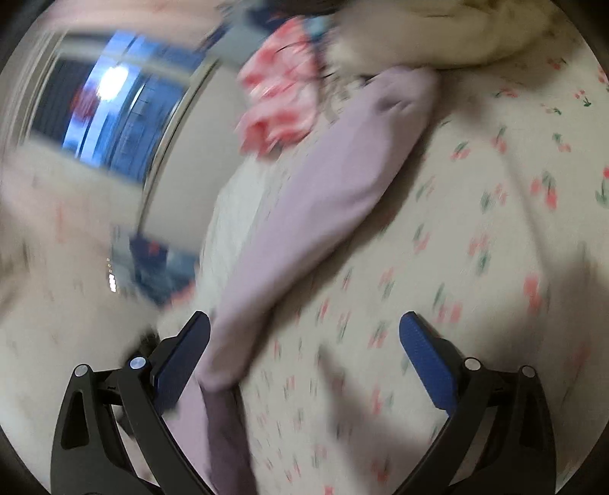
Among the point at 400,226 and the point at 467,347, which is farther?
the point at 400,226

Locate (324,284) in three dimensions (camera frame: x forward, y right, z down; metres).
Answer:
(0.183, 0.017, 0.026)

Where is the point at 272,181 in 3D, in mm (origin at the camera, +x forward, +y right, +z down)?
(477, -63, -146)

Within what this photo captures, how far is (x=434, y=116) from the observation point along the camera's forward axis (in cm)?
14.5

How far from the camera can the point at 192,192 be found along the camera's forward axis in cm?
100.1

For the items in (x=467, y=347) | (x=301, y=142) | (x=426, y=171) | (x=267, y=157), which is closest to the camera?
(x=467, y=347)

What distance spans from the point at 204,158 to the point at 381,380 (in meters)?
1.104

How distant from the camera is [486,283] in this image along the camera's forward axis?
81mm

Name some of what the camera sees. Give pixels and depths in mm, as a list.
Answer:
- sheet (475, 227): 95 mm
- red-and-white cloth (282, 87): 490 mm

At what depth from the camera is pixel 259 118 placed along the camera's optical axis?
51.2 cm

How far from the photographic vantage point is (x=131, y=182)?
1.025m

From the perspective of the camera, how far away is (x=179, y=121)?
862 mm

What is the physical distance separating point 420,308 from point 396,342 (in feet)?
0.071

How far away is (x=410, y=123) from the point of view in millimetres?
139

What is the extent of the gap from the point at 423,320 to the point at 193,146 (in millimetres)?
1125

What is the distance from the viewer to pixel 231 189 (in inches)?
26.54

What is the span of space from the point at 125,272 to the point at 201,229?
1.609 ft

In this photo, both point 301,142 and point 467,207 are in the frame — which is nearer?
point 467,207
